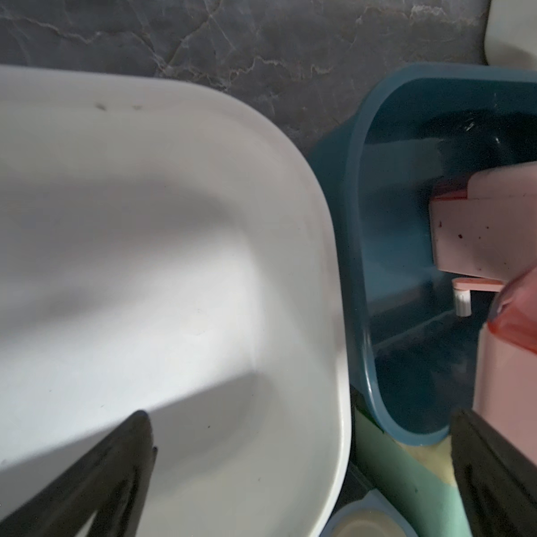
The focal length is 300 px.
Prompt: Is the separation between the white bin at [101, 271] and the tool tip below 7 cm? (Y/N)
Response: N.

